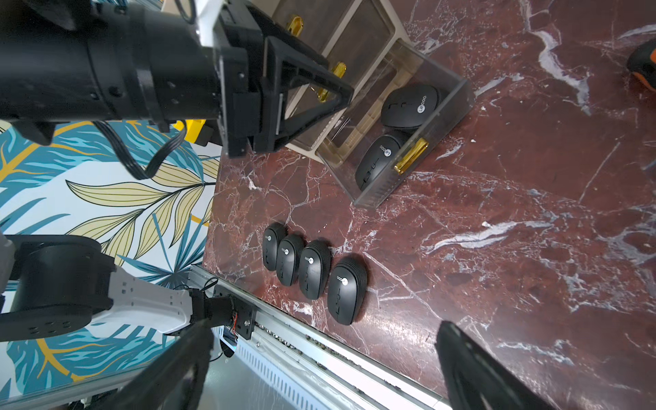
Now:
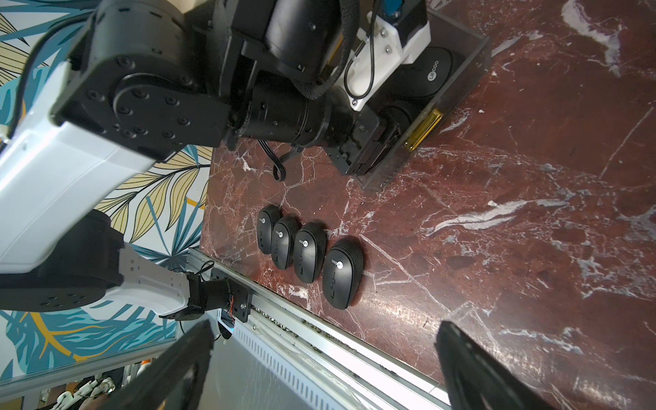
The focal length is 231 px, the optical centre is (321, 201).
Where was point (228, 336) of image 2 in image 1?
[230, 354]
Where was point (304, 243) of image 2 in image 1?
[310, 260]
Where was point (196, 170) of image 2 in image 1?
[201, 188]
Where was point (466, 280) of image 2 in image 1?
[465, 296]
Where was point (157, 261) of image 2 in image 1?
[159, 278]
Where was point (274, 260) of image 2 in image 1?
[279, 276]
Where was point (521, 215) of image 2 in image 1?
[512, 235]
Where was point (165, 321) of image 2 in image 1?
[165, 339]
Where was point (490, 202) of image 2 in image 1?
[484, 223]
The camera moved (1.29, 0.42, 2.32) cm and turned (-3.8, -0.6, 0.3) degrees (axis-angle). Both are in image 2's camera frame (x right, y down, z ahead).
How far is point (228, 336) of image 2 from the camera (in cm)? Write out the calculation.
Match in image 1: (230, 354)
Lens distortion: small, but non-square pixels can throw off triangulation
Depth by eye ~ 56.8 cm
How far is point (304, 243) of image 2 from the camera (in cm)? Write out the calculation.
Match in image 1: (310, 260)
Lens distortion: small
Corrected for the turn = (310, 260) rotated by (3.8, 0.6, -0.3) degrees = (313, 244)
Parallax in x = 313 - 304 = 9 px, too small to triangulate
Depth by eye ~ 39.0 cm
